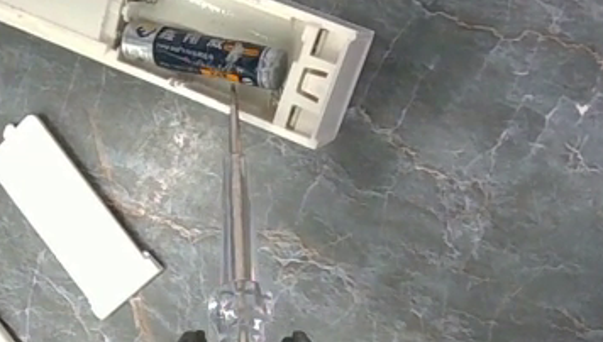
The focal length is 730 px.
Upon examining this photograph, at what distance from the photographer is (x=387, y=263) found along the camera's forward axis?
0.648ft

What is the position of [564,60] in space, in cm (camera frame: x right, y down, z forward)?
(6.2, -2.6, 18.3)

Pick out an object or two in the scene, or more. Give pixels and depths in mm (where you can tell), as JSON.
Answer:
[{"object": "battery", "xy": [202, 53], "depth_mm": 178}, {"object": "screwdriver", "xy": [236, 217]}]

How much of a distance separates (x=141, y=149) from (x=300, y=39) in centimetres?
6.2

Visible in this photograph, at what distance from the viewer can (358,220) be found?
19.9 cm

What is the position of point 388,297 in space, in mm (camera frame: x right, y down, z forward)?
(23, 35, 198)

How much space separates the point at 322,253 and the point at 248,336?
74 mm

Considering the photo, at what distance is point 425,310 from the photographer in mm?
196

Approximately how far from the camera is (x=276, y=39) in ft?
0.605

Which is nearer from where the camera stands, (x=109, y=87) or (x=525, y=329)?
(x=525, y=329)

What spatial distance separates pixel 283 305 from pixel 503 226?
64 millimetres

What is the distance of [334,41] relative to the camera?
176mm

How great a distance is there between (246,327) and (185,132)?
0.296ft

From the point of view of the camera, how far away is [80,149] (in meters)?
0.218

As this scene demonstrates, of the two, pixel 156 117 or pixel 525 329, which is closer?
pixel 525 329

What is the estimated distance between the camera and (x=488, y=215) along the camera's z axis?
19.0 cm

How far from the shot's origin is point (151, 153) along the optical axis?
213 millimetres
